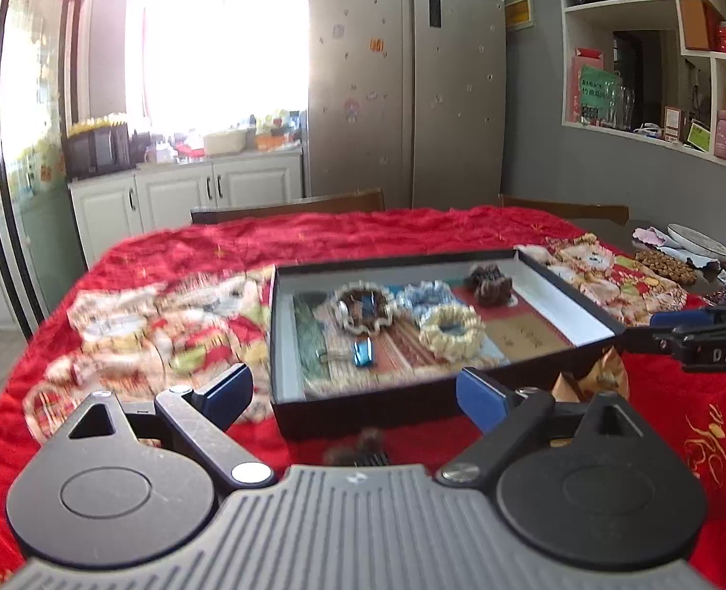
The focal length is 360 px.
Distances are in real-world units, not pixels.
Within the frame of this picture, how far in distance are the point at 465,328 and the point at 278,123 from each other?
1816 millimetres

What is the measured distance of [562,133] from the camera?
120.8cm

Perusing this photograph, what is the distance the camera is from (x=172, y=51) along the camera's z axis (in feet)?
5.341

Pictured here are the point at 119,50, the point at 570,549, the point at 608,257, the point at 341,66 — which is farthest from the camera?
the point at 119,50

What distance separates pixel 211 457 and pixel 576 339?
357 millimetres

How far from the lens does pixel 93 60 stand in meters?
1.413

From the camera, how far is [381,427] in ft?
0.792

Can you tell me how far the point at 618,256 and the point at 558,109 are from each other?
1031 millimetres

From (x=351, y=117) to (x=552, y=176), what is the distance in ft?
2.902

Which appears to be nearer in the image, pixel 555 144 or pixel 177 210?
pixel 555 144

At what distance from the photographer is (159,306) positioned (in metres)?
0.387

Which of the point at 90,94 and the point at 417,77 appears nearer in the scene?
the point at 417,77

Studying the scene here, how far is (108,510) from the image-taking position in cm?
4.2

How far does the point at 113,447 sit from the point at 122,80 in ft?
8.064

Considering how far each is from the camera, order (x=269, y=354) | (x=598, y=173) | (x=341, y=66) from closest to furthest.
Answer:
(x=269, y=354) < (x=598, y=173) < (x=341, y=66)

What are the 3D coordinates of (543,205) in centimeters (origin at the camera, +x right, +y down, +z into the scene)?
(50.3, -24.6, 89.4)

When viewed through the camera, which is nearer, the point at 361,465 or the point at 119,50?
the point at 361,465

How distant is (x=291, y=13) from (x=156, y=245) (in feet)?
6.495

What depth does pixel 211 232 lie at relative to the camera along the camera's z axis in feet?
1.913

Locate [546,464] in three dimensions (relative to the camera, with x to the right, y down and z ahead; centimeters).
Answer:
(3.6, 3.4, 5.9)

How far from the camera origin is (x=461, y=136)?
145.9cm

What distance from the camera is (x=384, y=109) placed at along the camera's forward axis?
52.93 inches

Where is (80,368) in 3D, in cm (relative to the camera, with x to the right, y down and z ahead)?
(-28.1, 7.6, 27.3)
